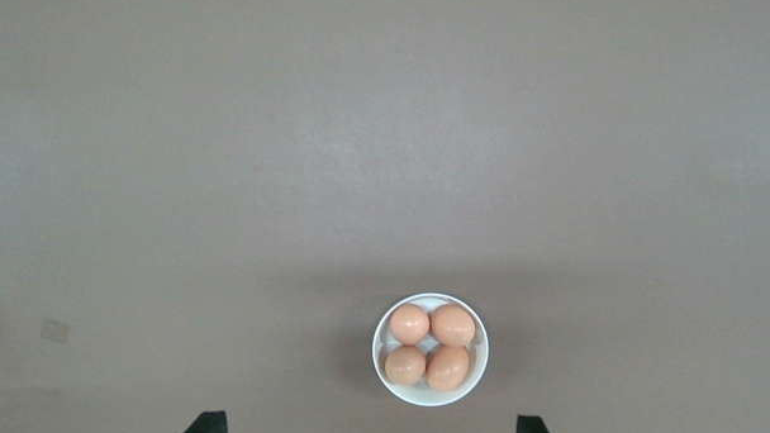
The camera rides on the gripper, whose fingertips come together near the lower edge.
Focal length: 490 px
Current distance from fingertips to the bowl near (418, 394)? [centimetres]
36.5 cm, roughly.

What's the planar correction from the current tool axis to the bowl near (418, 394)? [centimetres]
Move 2.5 cm right and 13.5 cm down.

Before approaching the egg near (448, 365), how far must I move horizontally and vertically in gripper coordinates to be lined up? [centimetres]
Move 5.5 cm right and 10.0 cm down.

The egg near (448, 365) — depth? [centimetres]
I'd estimate 50.3 cm.

